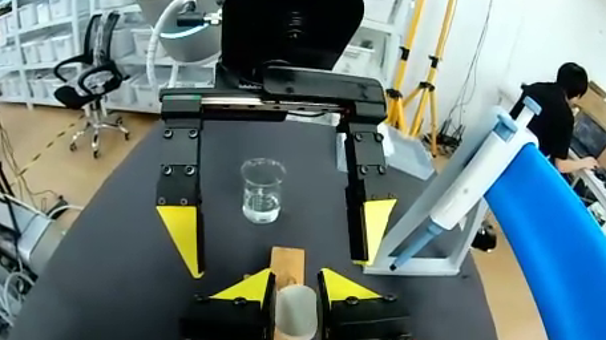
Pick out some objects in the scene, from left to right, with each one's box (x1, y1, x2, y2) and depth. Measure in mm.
1. black office chair: [53, 13, 130, 158]; 1512 mm
2. white storage bin: [110, 29, 136, 58]; 1705 mm
3. white storage bin: [133, 81, 159, 110]; 1873 mm
4. white storage bin: [133, 29, 162, 60]; 1636 mm
5. white storage bin: [334, 45, 375, 77]; 1661 mm

